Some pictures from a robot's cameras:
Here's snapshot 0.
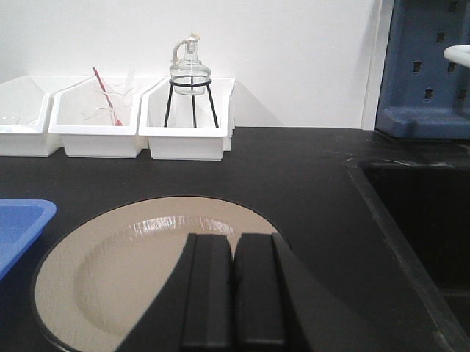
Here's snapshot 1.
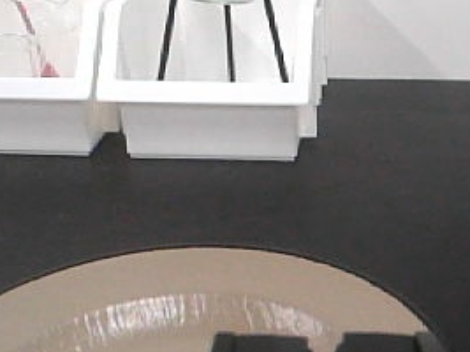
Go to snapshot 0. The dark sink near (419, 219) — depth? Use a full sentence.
Along the camera's viewing axis, the dark sink near (419, 219) is 631 millimeters out.
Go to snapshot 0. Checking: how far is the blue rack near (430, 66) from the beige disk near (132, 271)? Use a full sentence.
Measured point to point, the blue rack near (430, 66) and the beige disk near (132, 271) are 698 millimeters apart.
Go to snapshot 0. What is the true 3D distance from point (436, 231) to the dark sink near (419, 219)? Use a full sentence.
In the real scene, point (436, 231) and the dark sink near (419, 219) are separated by 43 millimeters, point to point.
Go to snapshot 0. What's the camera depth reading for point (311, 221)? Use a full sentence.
Point (311, 221) has a depth from the camera of 478 millimeters.
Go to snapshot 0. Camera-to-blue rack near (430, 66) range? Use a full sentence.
The blue rack near (430, 66) is at a depth of 744 millimeters.
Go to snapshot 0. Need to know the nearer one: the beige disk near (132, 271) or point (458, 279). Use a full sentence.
Between the beige disk near (132, 271) and point (458, 279), the lens is nearest to the beige disk near (132, 271).
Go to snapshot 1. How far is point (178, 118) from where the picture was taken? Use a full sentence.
The distance from the camera to point (178, 118) comes out to 652 millimeters.
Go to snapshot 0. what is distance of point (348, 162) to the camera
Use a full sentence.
Seen from the camera, point (348, 162) lies at a depth of 651 millimeters.
